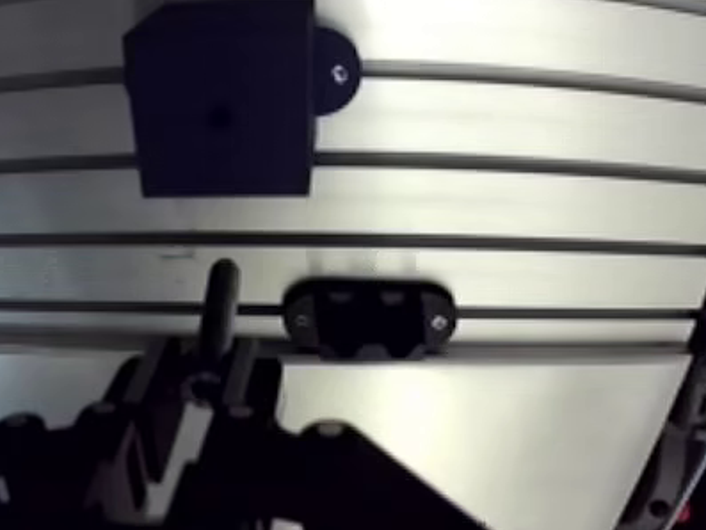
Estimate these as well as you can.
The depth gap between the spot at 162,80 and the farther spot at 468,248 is 128mm.
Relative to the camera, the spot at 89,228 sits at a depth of 379mm.
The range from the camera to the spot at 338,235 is 390mm.
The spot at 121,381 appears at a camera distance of 157mm.
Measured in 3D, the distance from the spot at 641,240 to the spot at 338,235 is 182mm.
